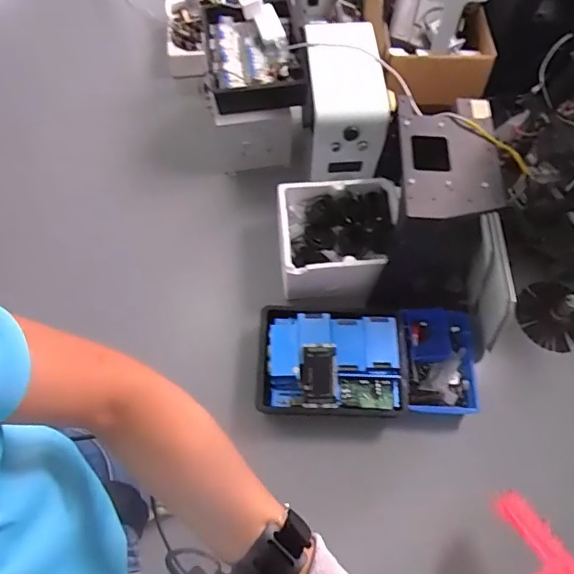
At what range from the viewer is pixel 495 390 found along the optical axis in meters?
1.53

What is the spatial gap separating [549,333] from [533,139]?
57.3cm

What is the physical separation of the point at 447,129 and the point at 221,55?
2.573ft

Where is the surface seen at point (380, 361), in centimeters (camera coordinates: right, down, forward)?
(25.0, 20.0, 126.1)

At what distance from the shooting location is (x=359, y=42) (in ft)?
4.81

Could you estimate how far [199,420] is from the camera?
35.3 centimetres

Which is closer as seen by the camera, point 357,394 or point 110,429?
point 110,429

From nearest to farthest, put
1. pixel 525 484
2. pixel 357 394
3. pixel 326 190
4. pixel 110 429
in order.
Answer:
1. pixel 110 429
2. pixel 357 394
3. pixel 326 190
4. pixel 525 484

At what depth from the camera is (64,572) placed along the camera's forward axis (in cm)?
29.7

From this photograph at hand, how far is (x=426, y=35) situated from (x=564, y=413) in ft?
4.26

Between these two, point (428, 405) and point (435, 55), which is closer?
point (428, 405)

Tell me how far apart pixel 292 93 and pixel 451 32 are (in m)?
0.57

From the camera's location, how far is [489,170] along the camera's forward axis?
1062 millimetres

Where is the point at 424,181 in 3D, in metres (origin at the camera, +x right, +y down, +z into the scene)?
(0.309, -0.239, 1.065)

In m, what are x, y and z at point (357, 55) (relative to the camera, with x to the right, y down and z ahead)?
(0.206, -0.682, 1.390)

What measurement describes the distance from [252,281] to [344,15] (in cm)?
107.4

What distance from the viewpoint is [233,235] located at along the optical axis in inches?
66.80

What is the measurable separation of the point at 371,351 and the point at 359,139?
59.4cm

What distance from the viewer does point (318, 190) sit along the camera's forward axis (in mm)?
1435

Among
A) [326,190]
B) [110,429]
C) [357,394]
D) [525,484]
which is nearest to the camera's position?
[110,429]

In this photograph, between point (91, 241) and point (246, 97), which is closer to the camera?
point (246, 97)

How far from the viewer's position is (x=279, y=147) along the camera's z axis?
1598mm

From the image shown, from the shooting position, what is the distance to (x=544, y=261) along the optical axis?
143.8 centimetres
